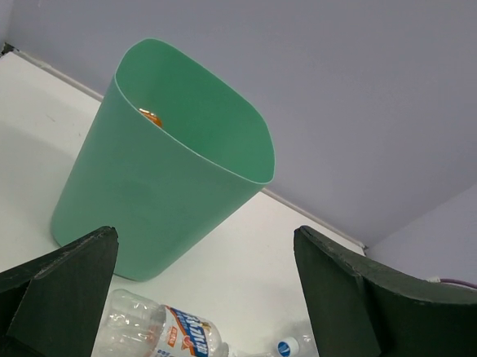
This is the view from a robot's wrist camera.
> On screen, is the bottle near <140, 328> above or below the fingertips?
below
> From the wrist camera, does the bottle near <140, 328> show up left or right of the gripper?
left
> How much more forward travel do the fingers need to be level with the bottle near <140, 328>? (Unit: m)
0.035 m
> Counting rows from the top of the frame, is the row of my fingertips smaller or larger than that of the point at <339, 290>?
smaller
